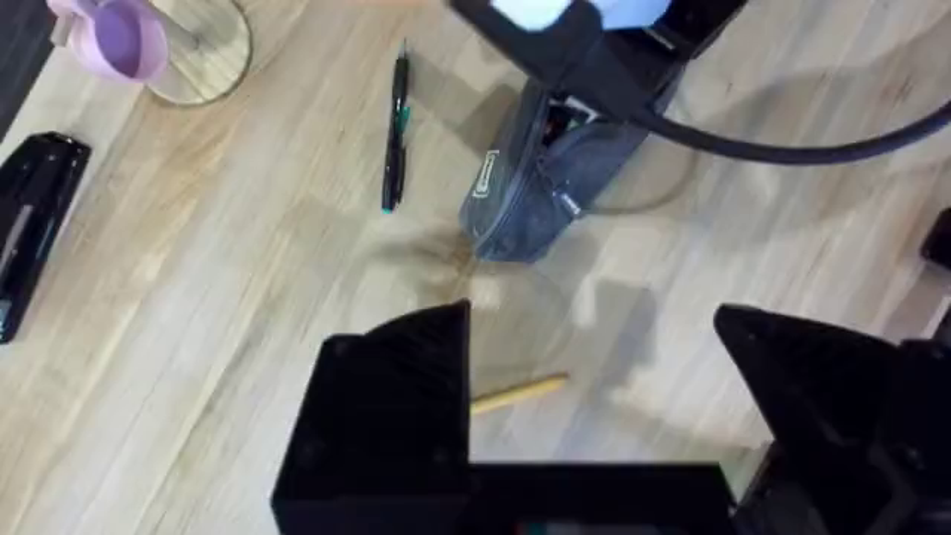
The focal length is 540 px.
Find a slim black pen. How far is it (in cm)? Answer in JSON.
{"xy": [394, 170], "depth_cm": 44.9}
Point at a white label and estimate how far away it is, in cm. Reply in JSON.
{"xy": [483, 185], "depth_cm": 41.2}
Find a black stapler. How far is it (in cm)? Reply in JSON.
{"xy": [40, 171], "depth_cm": 44.0}
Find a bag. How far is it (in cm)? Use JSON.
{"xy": [543, 179], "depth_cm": 36.8}
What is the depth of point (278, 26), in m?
0.46
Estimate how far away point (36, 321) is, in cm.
46.5
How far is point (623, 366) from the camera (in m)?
0.45
